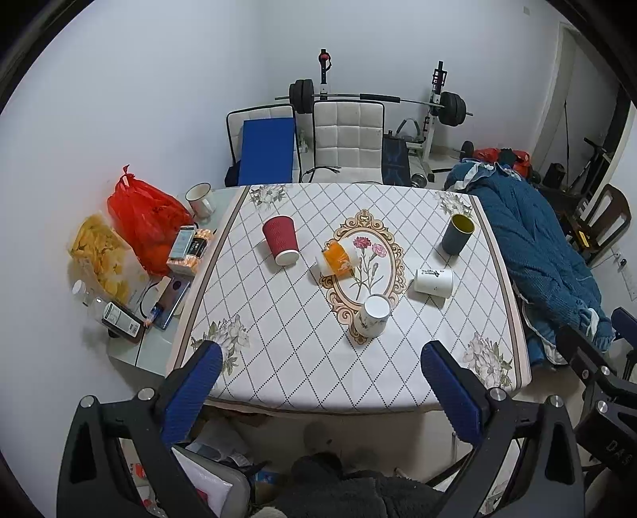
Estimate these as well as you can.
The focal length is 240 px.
Q: In three-dimensional space, how far apart are the white floral cup near [370, 320] and the red paper cup near [279, 232], in centimetres? Answer in JSON.
A: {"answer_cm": 30.7}
Q: Please tell me how long the red paper cup near [279, 232] is. I need it in centimetres. Answer in JSON.
A: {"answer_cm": 13.1}
Q: Would the red paper cup near [279, 232] go between two walls 20 cm apart? Answer in JSON.
A: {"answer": true}
Q: From the red bag near [147, 216], how far is the dark blue-grey cup near [461, 227], in centimetres? Answer in JSON.
A: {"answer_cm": 86.8}
